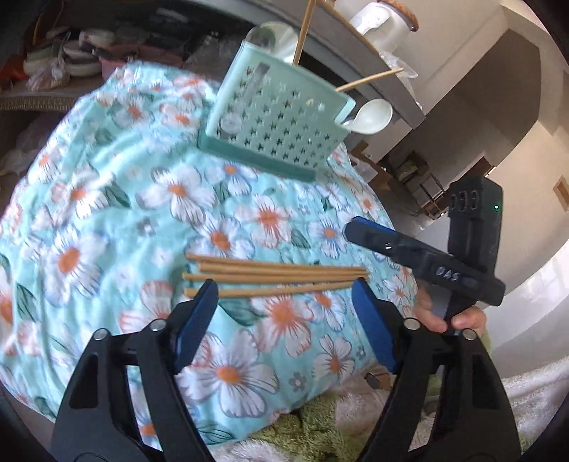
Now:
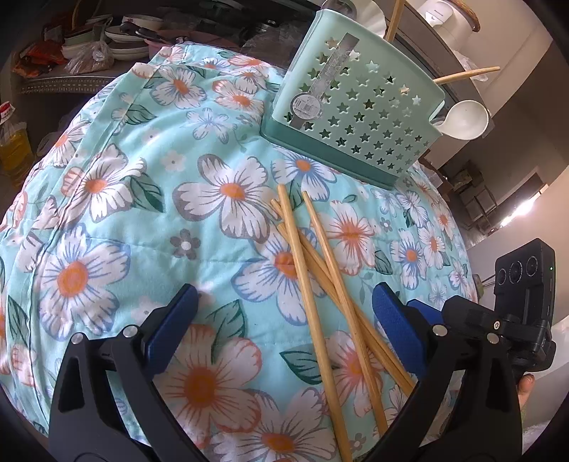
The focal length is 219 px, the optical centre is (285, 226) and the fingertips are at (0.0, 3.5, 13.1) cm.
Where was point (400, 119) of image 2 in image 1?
[308, 123]
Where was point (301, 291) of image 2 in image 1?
[232, 259]
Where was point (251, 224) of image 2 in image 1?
[191, 213]
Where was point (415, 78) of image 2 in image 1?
[318, 90]
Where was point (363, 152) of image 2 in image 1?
[280, 154]
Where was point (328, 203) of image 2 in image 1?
[250, 196]
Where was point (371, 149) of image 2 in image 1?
[286, 151]
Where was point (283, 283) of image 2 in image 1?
[218, 253]
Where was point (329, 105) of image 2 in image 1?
[248, 119]
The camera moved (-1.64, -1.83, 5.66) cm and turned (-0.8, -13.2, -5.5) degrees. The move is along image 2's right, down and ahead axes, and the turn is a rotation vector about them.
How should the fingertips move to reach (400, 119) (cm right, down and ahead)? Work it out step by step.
Match in image 1: (308, 123)
Lens distortion: too large to triangulate
Estimated depth ≈ 17.1 cm
Right of the camera ≈ 11.1 cm
Down from the camera ≈ -10.3 cm
From the fingertips = (right, down, depth) − fingertips = (11.1, -10.3, 17.1) − (0.0, 3.5, 13.1) = (11.1, -13.8, 4.0) cm
Between the fingers? no
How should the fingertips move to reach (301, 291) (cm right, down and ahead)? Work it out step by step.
Match in image 1: (232, 259)
Lens distortion: small
Without the rotation = (232, 259) rotated by (0.8, 13.2, 5.5) degrees = (281, 252)
Parallax in y = 252 − 291 = -39 px
Pixels from centre = 252 − 226 = 26 px
Depth = (focal length × move down − pixels from centre × move ahead) ÷ parallax = (219 × (-1.83) − 26 × 5.66) ÷ (-39) = (-400.77 − 147.16) ÷ (-39) = -547.93 ÷ (-39) = 14.0 cm
Right of the camera ≈ 1.0 cm
Down from the camera ≈ 4.4 cm
From the fingertips = (right, down, depth) − fingertips = (1.0, 4.4, 14.0) − (0.0, 3.5, 13.1) = (1.0, 0.9, 0.9) cm
Between the fingers? maybe
